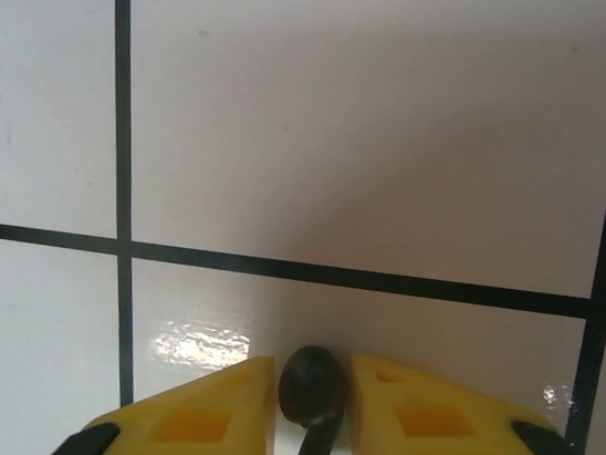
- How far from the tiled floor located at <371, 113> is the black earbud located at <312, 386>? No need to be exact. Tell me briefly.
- Estimated: 6 cm.
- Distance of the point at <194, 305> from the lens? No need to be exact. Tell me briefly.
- Around 10 cm.
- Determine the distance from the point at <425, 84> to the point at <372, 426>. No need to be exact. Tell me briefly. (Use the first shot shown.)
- Best guess: 6 cm.
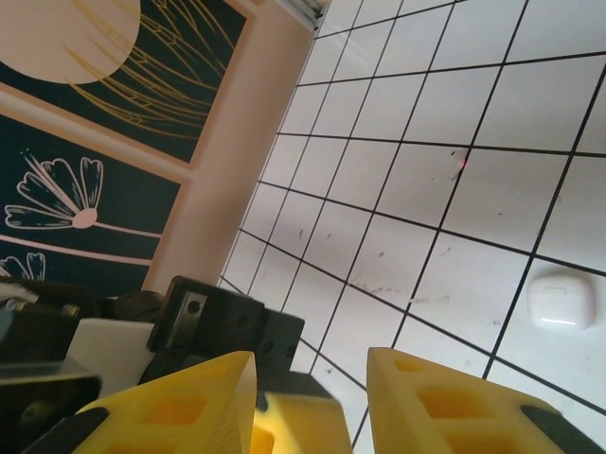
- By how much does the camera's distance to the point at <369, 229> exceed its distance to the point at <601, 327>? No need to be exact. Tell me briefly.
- Around 20 cm deeper.
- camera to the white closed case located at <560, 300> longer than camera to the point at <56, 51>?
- No
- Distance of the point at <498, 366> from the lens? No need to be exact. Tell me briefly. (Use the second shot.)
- It's 34 cm away.
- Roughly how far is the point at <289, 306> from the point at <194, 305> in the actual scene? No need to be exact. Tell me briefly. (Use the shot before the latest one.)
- My estimate is 2 cm.
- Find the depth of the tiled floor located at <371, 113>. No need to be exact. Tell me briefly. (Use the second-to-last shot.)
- I'd estimate 8 cm.
